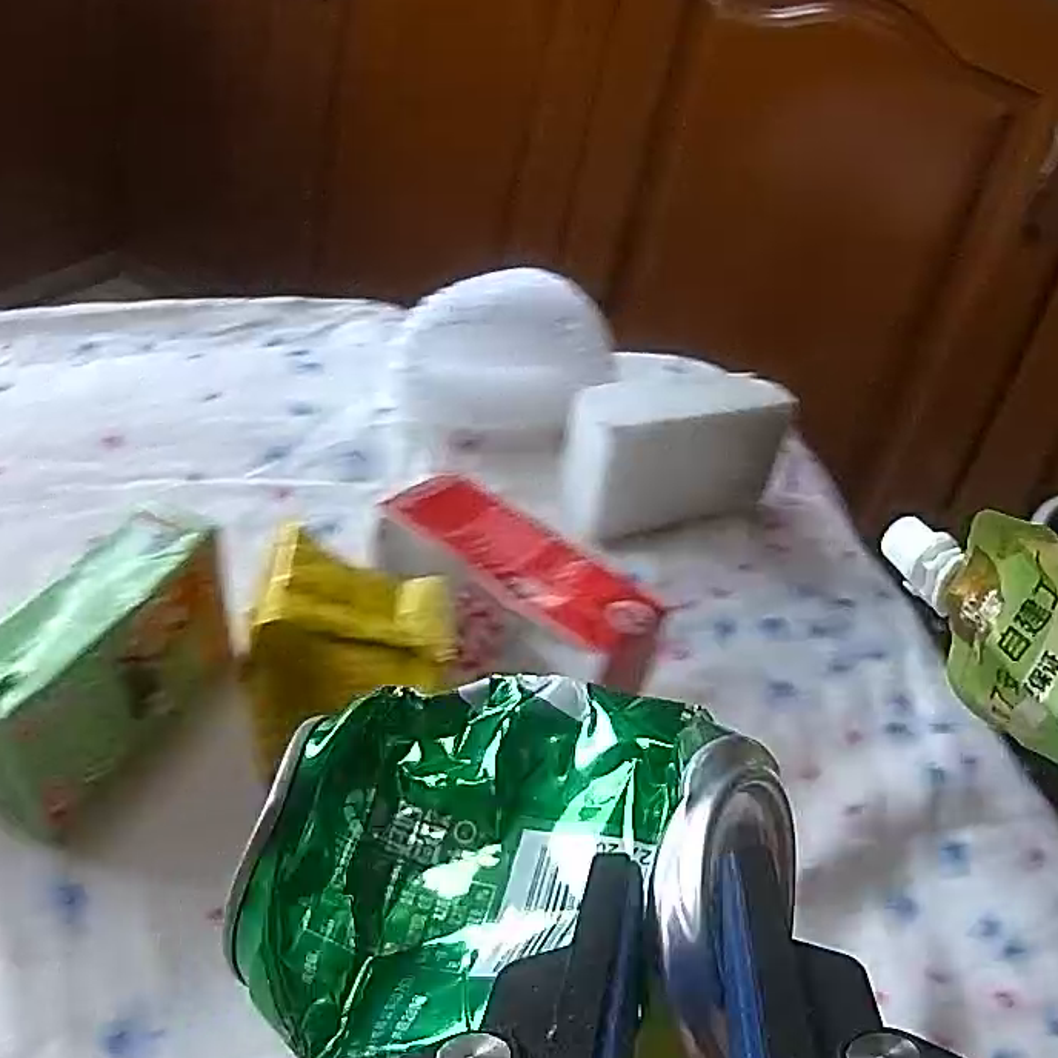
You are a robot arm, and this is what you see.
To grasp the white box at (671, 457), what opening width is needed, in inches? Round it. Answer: 2 inches
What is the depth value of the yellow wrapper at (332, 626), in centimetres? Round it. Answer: 22 centimetres
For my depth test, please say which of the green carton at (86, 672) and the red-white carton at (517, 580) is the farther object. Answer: the red-white carton
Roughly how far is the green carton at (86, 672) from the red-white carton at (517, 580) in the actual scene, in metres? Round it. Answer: 0.11 metres
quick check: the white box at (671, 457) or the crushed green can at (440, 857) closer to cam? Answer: the crushed green can
